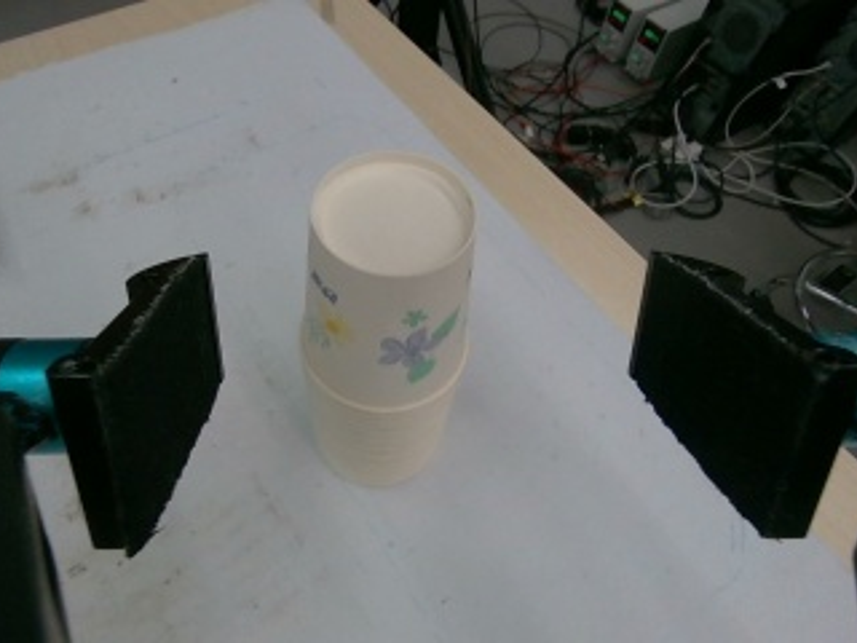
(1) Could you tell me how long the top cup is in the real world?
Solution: About 9.6cm
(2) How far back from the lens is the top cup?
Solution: About 19.1cm
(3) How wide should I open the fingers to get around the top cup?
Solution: About 5.3cm
